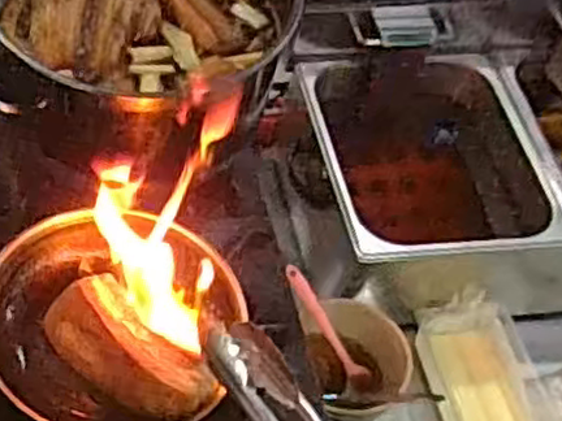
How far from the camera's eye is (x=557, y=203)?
1.105m

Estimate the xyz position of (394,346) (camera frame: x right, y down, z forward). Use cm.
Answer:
(12.3, 15.9, 101.6)

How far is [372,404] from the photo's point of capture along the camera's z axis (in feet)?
3.300

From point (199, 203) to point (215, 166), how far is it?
4.2 centimetres

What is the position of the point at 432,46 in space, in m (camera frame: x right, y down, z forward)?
(0.181, -0.207, 1.210)

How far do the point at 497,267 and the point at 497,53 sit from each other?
0.301m

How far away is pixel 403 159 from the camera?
122.2cm

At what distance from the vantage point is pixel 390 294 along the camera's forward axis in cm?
109.3

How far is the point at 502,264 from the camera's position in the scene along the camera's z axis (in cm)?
110.5

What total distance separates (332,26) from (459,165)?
0.809ft

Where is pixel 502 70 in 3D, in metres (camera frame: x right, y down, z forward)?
(0.270, -0.174, 1.231)

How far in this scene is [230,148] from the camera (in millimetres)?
927

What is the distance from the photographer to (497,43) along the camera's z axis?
1232mm

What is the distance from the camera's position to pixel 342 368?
101.2cm

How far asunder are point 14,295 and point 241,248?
0.273 m

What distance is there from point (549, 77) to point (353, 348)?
1.561 ft

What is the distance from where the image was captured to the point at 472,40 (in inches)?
47.99
